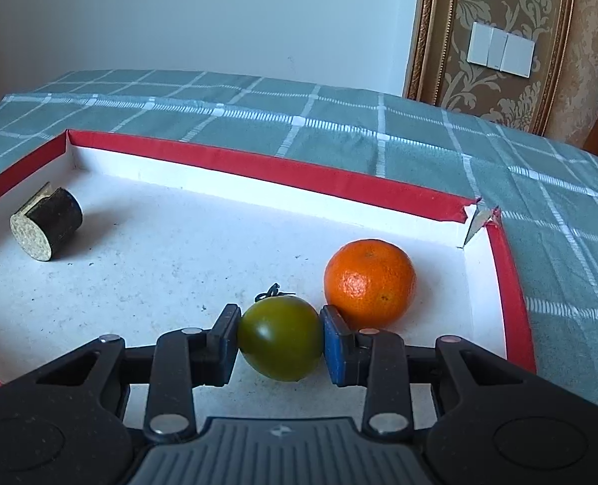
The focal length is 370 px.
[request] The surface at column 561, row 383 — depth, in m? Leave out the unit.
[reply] 0.157
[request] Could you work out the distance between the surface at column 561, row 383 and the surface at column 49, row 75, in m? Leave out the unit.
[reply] 1.011
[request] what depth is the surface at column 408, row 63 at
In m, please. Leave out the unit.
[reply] 0.663
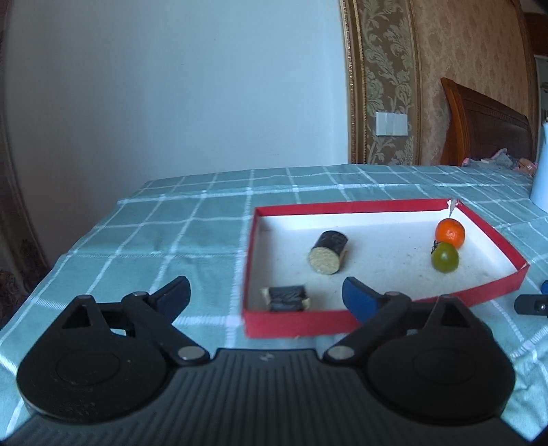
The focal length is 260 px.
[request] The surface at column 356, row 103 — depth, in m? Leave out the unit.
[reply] 0.785
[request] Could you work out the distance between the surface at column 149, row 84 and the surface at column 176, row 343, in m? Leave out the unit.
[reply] 0.832
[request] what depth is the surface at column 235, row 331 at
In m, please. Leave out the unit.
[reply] 0.200
